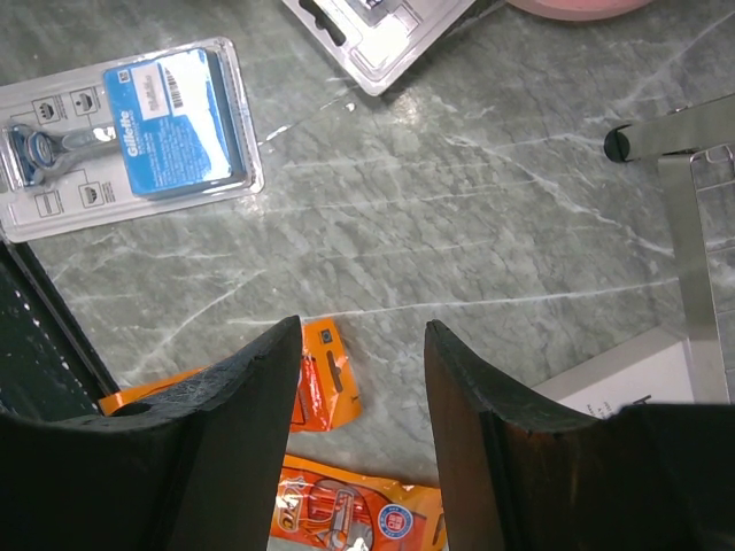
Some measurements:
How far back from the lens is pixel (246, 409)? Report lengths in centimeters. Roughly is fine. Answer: 9 cm, roughly.
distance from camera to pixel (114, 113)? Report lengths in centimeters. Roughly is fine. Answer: I'd estimate 29 cm.
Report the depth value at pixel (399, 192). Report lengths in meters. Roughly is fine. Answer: The camera is 0.31 m from pixel (399, 192).
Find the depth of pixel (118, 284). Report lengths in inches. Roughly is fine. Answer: 13 in, roughly.
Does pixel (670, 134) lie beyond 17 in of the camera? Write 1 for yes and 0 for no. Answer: 0
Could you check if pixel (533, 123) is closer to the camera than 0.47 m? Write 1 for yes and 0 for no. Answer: 1
